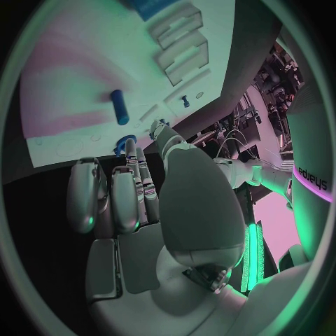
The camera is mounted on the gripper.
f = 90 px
[request] Is it the case that the point at (98,89) lies farther from the camera than the point at (111,141)? (yes/no)
[reply] no
[request] At what distance from the camera does the point at (226,106) appear, in inches? Say it as you would aloud.
[reply] fifteen inches
[request] I want to know how far the cylinder located at (120,106) is from the point at (218,136). Answer in inches. Say it as you would aloud.
[reply] sixty-four inches
[request] Looking at this photo, what's the depth of the point at (112,74), in inches? Say it as you would aloud.
[reply] three inches
[request] Can you tell if the point at (218,136) is closer to the camera than the point at (125,122)? (yes/no)
[reply] no
[request] From where this photo was taken, how far away is the cylinder located at (120,106), in inches? Say it as you would aloud.
[reply] four inches
